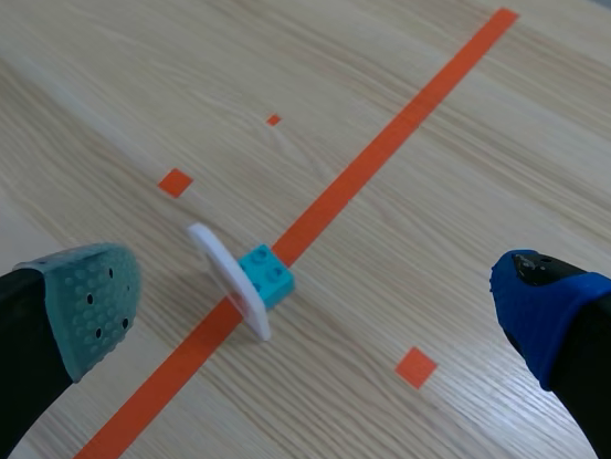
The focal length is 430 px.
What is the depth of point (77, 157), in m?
0.325
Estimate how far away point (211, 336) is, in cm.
27.3
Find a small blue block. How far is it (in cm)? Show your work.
Location: (266, 278)
Edges: (253, 249), (284, 298)
Size in the image = sqrt((284 - 253)^2 + (298 - 249)^2) = 58 px
Physical size: about 3.6 cm
Depth = focal length * physical size / size in the image = 430 * 3.6 / 58 = 26.7 cm
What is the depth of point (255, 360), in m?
0.268
